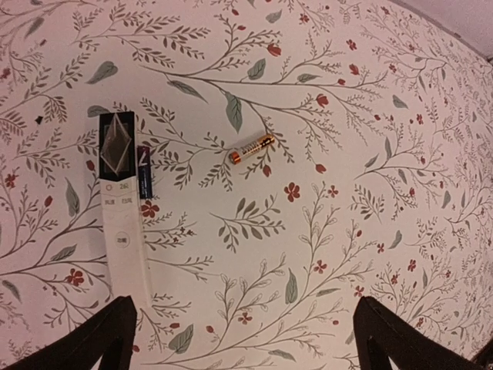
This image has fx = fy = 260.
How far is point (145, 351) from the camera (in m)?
0.188
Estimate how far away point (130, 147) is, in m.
0.183
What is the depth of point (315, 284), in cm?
23.6
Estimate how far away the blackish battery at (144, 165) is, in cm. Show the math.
Actual size ~ 4.2 cm
Edge pixels: (143, 145), (146, 198)
Size in pixels = sqrt((146 - 143)**2 + (198 - 145)**2) = 53 px
Depth = focal length * actual size / size in pixels = 260 * 4.2 / 53 = 20.6 cm
